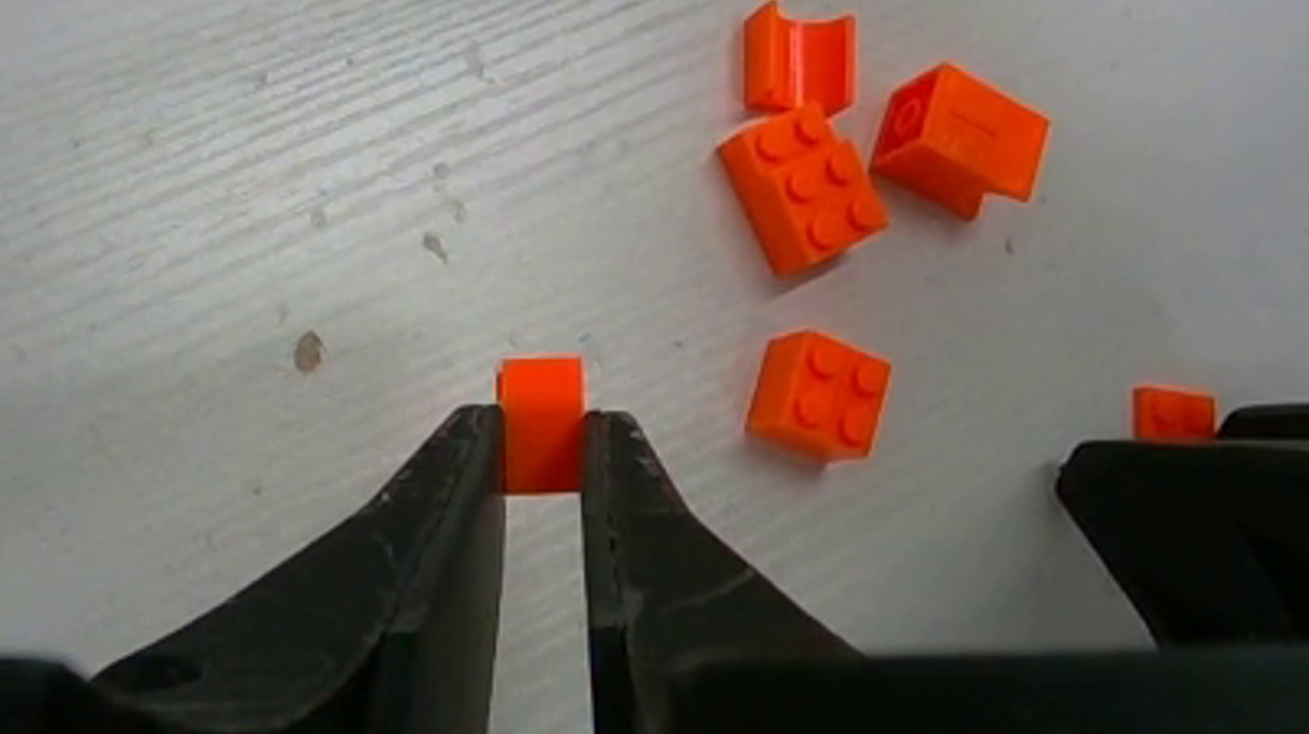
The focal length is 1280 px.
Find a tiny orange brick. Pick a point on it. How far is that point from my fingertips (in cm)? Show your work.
Where the fingertips would meet: at (562, 438), depth ≈ 14.9 cm
Tiny orange brick: at (543, 425), depth ≈ 15.3 cm
Ahead = object depth − fingertip depth = 15.3 − 14.9 = 0.4 cm
Right of the fingertips ≈ -0.2 cm
Down from the fingertips ≈ -0.1 cm
Total distance = √(ahead² + right² + down²) = √(0.4² + (-0.2)² + (-0.1)²) = 0.5 cm
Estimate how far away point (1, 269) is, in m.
0.171
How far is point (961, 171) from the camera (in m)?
0.211
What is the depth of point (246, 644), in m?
0.079
